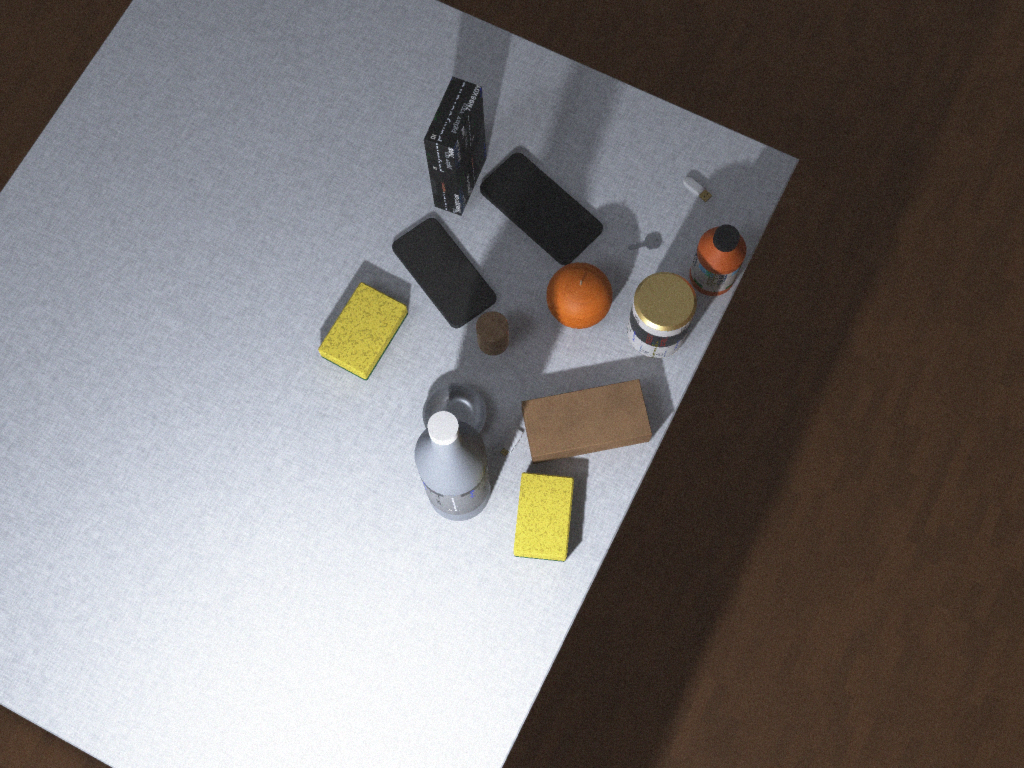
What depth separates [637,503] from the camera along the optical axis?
231.1 centimetres

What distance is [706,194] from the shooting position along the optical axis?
1584 mm

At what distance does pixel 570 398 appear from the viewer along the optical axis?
4.832 feet

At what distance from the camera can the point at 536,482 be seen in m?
1.447

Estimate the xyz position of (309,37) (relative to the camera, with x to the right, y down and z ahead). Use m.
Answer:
(-0.275, -0.471, 1.666)

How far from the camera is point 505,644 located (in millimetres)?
1427

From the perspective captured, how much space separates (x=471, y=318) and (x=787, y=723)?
3.593 ft

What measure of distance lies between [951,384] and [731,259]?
109.6 centimetres

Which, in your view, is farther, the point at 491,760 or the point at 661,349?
the point at 661,349

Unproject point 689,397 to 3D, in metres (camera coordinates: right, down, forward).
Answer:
(0.344, 0.026, 2.370)

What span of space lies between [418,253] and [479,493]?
35.4 centimetres

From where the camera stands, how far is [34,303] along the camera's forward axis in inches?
61.31

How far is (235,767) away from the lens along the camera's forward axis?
139.0 cm

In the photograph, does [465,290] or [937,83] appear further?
[937,83]

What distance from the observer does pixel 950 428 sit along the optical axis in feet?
7.699

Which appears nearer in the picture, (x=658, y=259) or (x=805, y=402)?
(x=658, y=259)

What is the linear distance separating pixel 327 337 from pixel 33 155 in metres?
0.485
